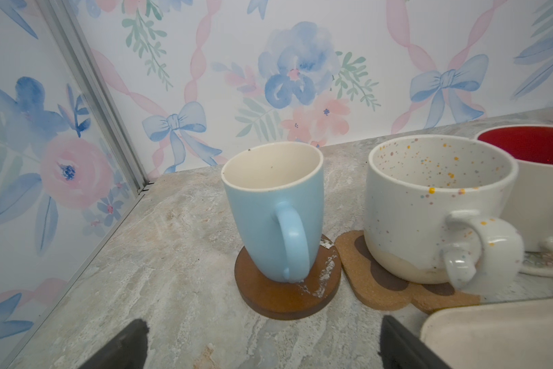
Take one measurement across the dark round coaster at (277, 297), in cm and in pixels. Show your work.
Real span ≈ 9.7 cm
Opposite edges: (237, 284), (340, 281)
Apparent span = sqrt((340 - 237)^2 + (284 - 281)^2) = 103 px
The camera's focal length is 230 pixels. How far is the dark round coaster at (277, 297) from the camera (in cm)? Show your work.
Distance = focal length * real span / apparent span = 230 * 9.7 / 103 = 21.7 cm
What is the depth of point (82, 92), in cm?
44.4
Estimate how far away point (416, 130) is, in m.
0.46
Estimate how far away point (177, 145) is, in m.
0.53
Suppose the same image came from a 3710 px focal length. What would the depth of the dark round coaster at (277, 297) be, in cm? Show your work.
Distance = focal length * real span / apparent span = 3710 * 9.7 / 103 = 349.4 cm
